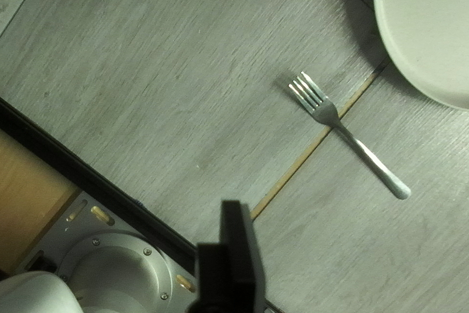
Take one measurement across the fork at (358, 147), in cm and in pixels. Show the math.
True size ≈ 17.7 cm
Edges: (294, 79), (406, 198)
Size in pixels = √((406 - 294)² + (198 - 79)²) = 163 px
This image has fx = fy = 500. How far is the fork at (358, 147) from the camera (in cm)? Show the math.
Depth = focal length × true size / size in pixels = 500 × 17.7 / 163 = 54.3 cm
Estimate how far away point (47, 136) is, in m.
0.515
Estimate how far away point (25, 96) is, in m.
0.505
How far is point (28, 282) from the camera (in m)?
0.273
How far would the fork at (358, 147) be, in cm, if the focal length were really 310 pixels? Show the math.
Depth = focal length × true size / size in pixels = 310 × 17.7 / 163 = 33.7 cm
